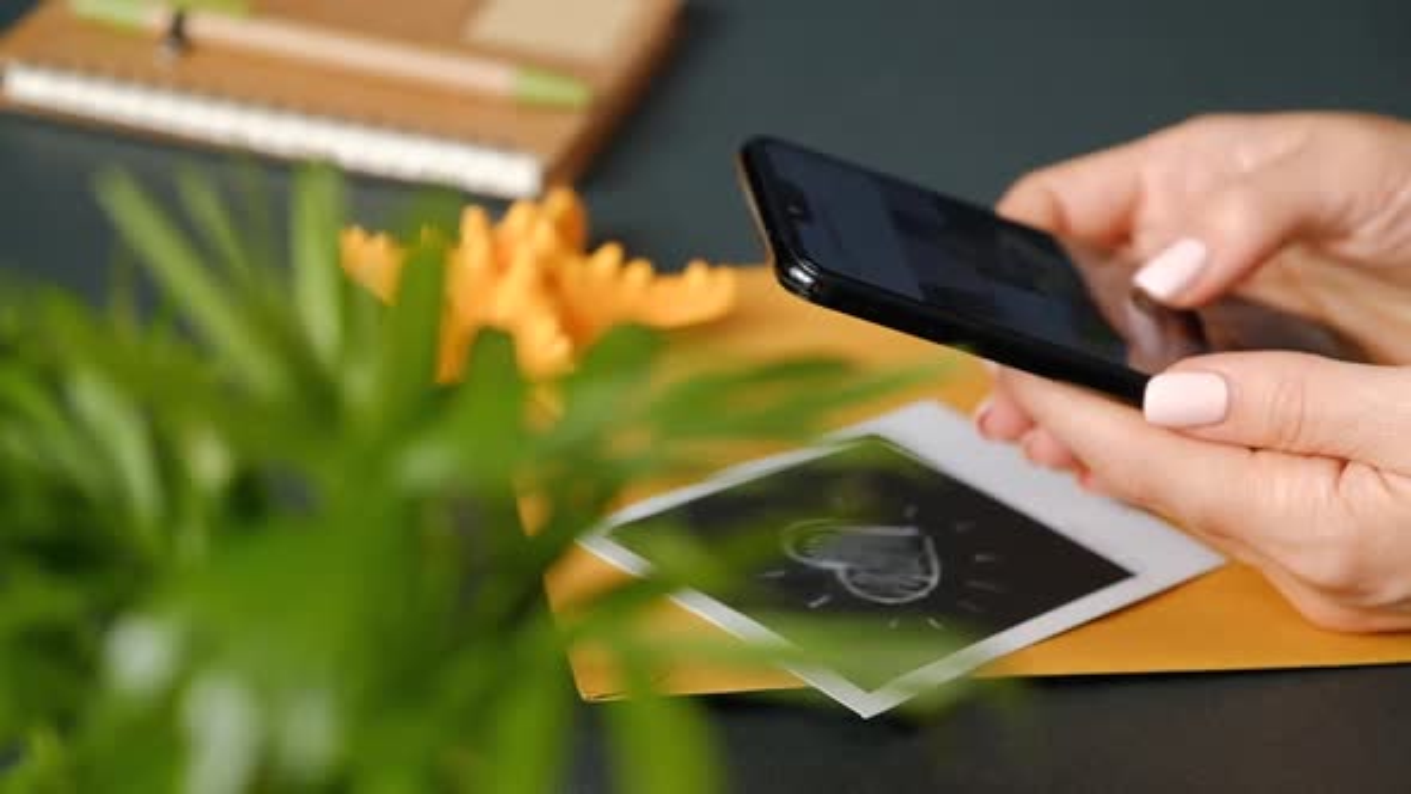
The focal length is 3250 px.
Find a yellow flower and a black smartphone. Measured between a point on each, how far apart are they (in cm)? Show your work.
Yellow flower: pixel (541, 285), depth ≈ 71.1 cm
Black smartphone: pixel (988, 276), depth ≈ 68.6 cm
Difference in the image plane ≈ 9.6 cm
Depth difference = 71.1 - 68.6 = 2.5 cm
Straight-line distance = sqrt(difference in the image plane^2 + depth difference^2) = sqrt(9.6^2 + 2.5^2) = 9.9 cm
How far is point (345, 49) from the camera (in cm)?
83.1
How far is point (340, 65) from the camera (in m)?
0.830
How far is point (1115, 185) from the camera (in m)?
0.794
